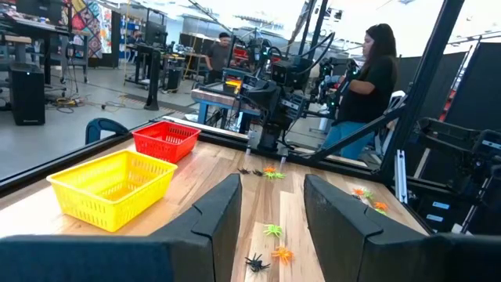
Would lining up on the orange spider at (280, 253) mean heading right?
[A] Yes [B] No
Answer: A
How much should the end effector move right or left, up or down, and forward or back to get to the black spider at (254, 262)?
[A] 0.7 cm to the left, then 21.7 cm down, then 17.3 cm forward [B] 0.7 cm to the left, then 21.7 cm up, then 17.3 cm forward
Answer: A
How much should the claw move across and up or down to aim at the yellow basket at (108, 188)?
[A] 25.5 cm to the left, then 16.3 cm up [B] 25.5 cm to the left, then 16.3 cm down [C] 25.5 cm to the right, then 16.3 cm down [D] 25.5 cm to the right, then 16.3 cm up
Answer: B
please estimate depth for the orange spider at (280, 253)
[A] 37.4 cm [B] 71.1 cm
Answer: A
Distance from the jaw tips to the yellow basket along the approach axis?
[A] 15.1 cm [B] 27.9 cm [C] 8.1 cm [D] 4.4 cm
Answer: B
